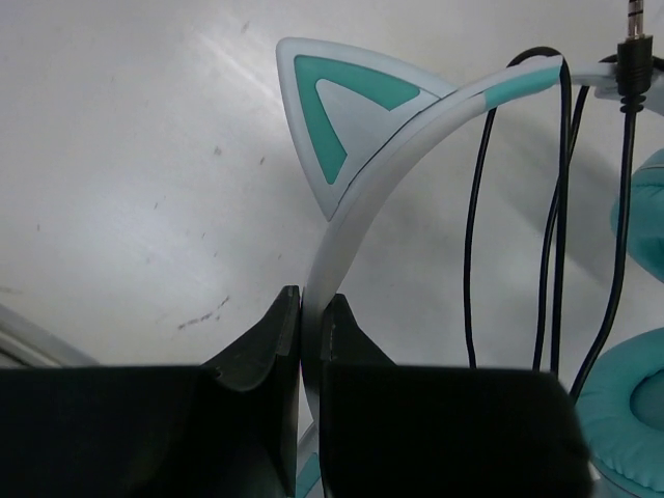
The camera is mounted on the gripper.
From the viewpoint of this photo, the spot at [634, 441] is 145 mm away.
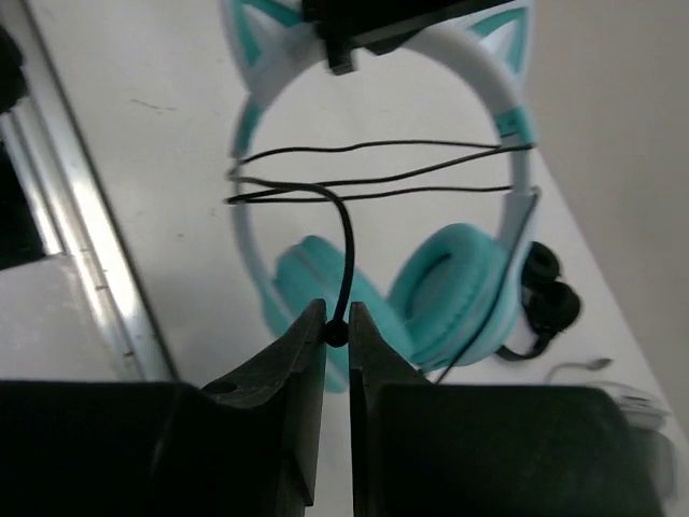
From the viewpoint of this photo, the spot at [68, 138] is 378 mm away.
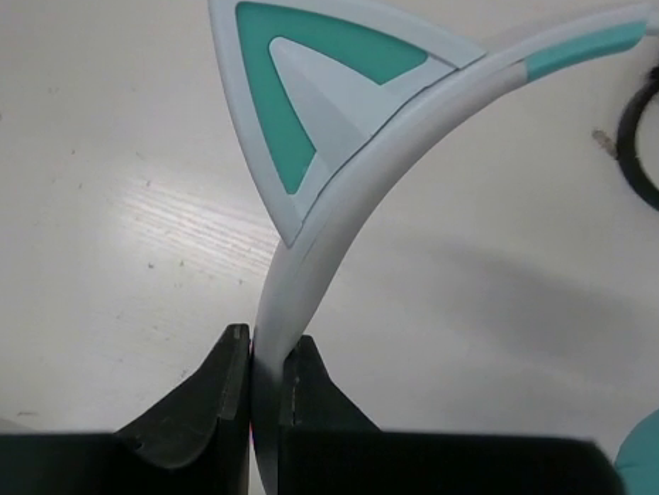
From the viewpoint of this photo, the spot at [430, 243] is 469 mm away.
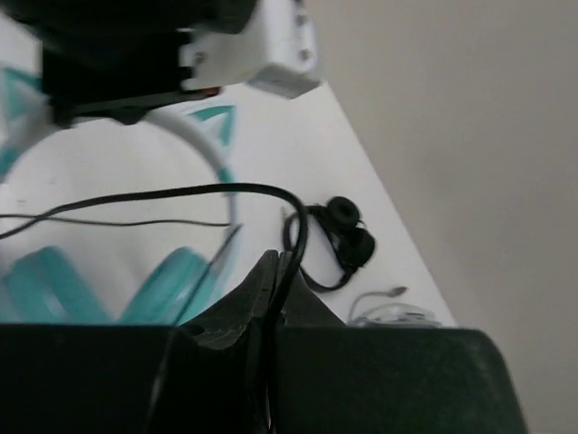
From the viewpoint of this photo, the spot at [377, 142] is 832 mm away.
